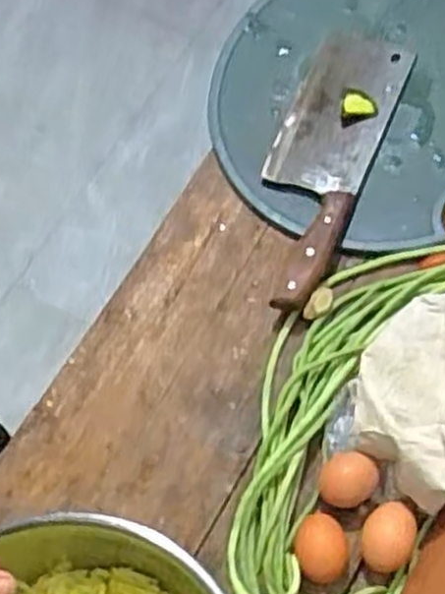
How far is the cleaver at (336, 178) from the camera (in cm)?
71.8
